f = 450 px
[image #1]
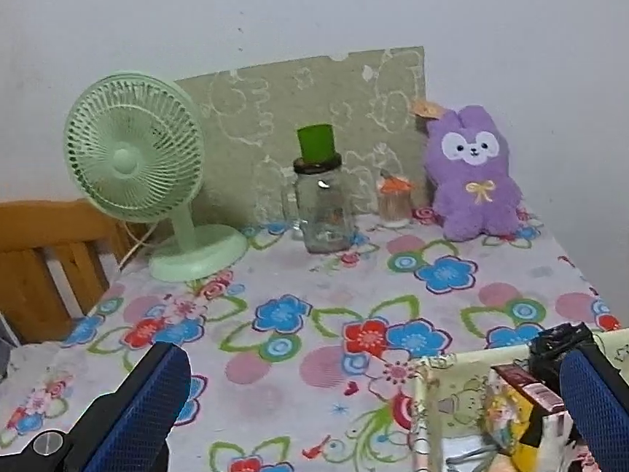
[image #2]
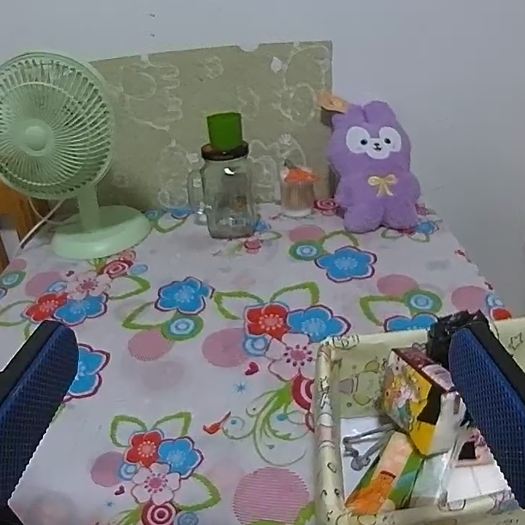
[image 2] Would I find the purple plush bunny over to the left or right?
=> Right.
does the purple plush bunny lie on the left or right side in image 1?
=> Right.
